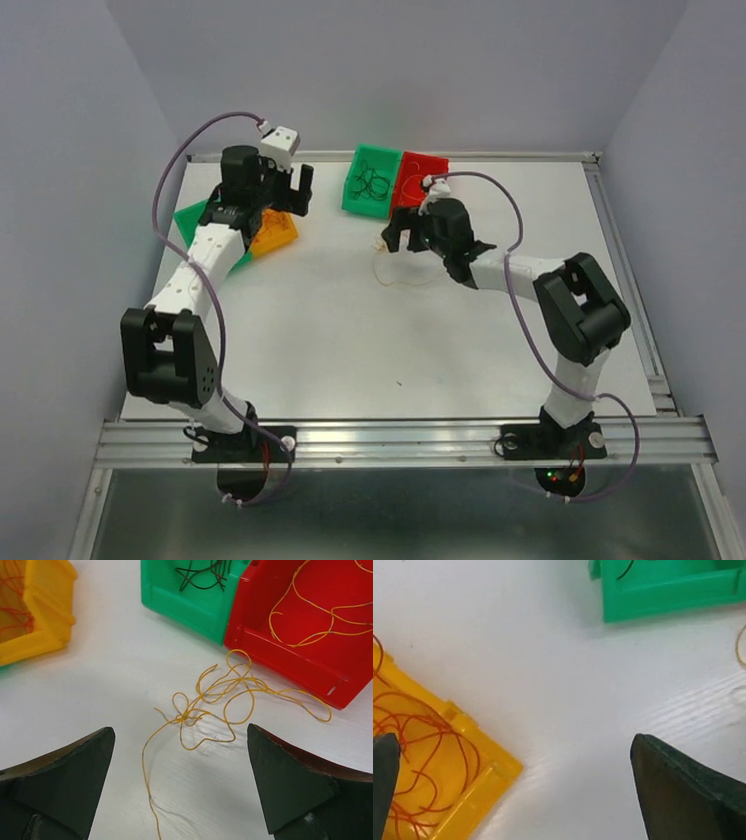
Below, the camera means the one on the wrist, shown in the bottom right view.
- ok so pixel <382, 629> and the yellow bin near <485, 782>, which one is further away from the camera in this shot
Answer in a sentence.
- Ranking pixel <382, 629> and the yellow bin near <485, 782> by depth, the farther comes out as pixel <382, 629>.
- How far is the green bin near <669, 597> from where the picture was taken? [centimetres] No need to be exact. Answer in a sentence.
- Measured from the camera, the green bin near <669, 597> is 34 centimetres away.
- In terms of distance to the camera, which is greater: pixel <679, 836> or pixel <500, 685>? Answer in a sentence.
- For pixel <679, 836> versus pixel <500, 685>, the deeper object is pixel <500, 685>.
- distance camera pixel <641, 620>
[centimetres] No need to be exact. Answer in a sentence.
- Pixel <641, 620> has a depth from the camera of 37 centimetres.
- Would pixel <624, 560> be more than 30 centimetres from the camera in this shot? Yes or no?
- Yes
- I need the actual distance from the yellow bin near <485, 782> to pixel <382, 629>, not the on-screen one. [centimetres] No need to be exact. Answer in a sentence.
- The distance separating the yellow bin near <485, 782> and pixel <382, 629> is roughly 17 centimetres.
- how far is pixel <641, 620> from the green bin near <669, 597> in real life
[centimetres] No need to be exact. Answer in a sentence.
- From the green bin near <669, 597> to pixel <641, 620> it is 4 centimetres.
